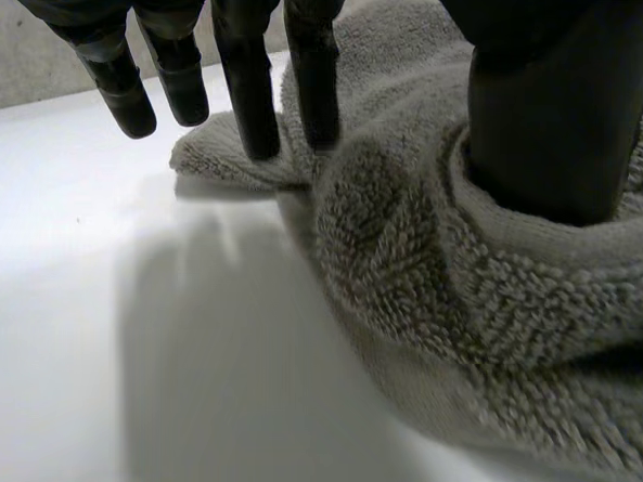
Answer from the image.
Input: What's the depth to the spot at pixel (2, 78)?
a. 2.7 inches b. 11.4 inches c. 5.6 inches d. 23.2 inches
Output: d
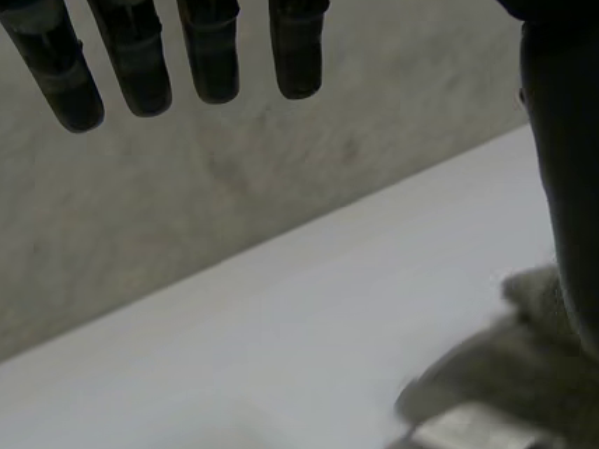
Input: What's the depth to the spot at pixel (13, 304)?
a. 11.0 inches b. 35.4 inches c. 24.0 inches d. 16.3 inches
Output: c
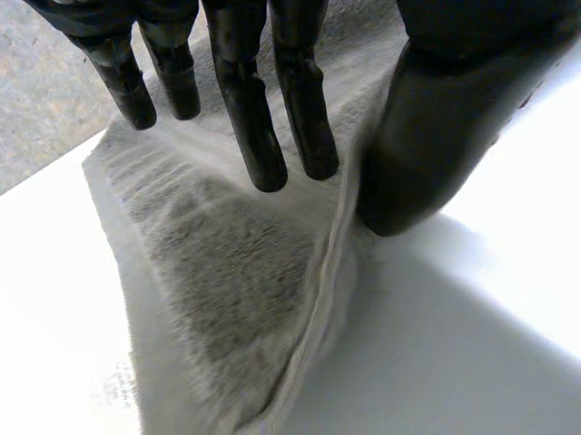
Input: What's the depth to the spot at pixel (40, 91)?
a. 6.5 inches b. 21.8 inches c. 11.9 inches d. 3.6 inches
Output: b
